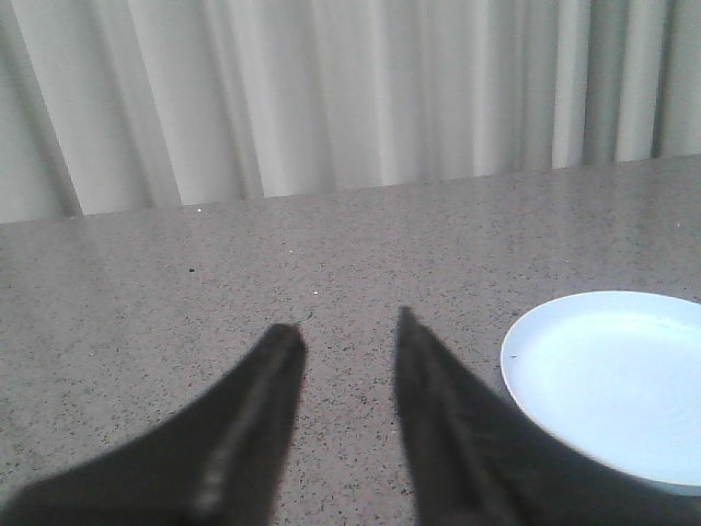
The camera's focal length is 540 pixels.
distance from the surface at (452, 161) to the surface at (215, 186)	35 cm
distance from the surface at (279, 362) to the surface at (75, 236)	75 cm
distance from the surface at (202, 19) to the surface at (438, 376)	70 cm
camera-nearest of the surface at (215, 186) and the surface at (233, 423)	The surface at (233, 423)
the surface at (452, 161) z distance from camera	77 cm
